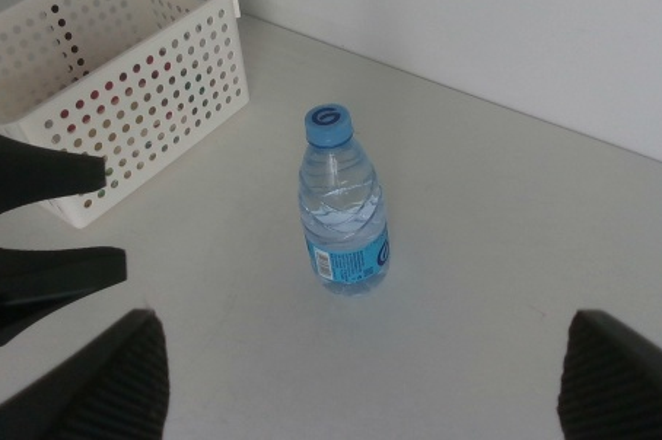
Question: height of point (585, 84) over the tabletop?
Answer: It's 2.1 inches up.

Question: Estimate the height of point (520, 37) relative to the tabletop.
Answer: Its height is 3.3 inches.

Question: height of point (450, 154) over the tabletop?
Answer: Its height is 0.0 inches.

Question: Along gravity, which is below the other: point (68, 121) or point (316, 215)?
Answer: It's point (316, 215).

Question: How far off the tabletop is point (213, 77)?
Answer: Its height is 2.1 inches.

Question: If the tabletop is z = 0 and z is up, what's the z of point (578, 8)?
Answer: Its height is 5.0 inches.

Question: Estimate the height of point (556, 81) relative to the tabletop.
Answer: It's 1.9 inches up.

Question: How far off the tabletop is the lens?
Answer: It's 16.6 inches up.

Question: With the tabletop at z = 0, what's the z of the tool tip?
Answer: The tips are 12.5 inches up.

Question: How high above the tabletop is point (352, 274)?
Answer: It's 1.3 inches up.

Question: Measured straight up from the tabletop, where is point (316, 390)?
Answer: Its height is 0.0 inches.

